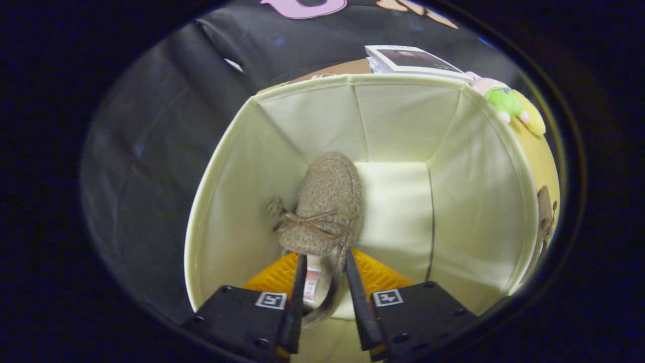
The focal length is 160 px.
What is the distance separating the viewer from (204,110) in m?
0.43

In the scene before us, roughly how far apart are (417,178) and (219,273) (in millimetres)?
259

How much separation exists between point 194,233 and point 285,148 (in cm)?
14.7

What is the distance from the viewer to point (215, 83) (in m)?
0.42

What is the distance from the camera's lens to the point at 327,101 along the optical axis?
0.422ft

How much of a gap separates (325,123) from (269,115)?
0.06 m

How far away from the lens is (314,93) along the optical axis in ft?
0.40

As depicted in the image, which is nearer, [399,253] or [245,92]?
[399,253]

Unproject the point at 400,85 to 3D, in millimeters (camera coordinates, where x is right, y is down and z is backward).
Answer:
(57, -89, -94)

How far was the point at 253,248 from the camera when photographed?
139 millimetres

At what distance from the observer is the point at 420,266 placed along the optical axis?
0.17 metres

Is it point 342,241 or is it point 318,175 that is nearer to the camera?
point 342,241

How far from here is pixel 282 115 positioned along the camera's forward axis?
0.15m

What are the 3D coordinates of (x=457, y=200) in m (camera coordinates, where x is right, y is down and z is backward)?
(0.127, 0.014, -0.123)

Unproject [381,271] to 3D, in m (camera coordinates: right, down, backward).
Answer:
(0.037, 0.065, -0.093)

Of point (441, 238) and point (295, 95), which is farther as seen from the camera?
point (441, 238)

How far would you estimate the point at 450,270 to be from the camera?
106mm

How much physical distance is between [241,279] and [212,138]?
596mm

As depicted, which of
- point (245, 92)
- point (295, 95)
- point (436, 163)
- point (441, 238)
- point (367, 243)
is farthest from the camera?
point (245, 92)

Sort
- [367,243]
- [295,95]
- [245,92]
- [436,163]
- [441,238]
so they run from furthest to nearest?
[245,92] > [367,243] > [436,163] > [441,238] > [295,95]

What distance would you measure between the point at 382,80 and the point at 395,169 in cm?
15.2

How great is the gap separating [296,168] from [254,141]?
0.274 feet

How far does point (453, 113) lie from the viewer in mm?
102
